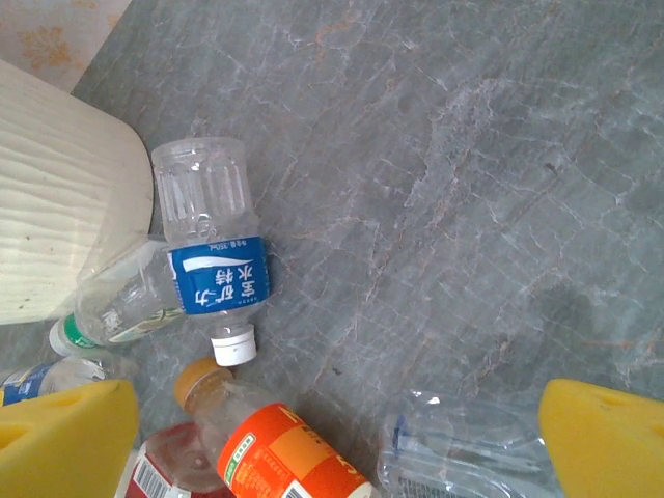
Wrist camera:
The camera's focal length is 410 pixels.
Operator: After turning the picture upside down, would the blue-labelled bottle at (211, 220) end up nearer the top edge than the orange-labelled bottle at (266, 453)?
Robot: no
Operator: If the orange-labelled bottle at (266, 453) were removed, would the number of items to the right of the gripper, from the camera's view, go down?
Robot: no
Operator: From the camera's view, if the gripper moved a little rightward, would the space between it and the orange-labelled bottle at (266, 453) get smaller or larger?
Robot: larger
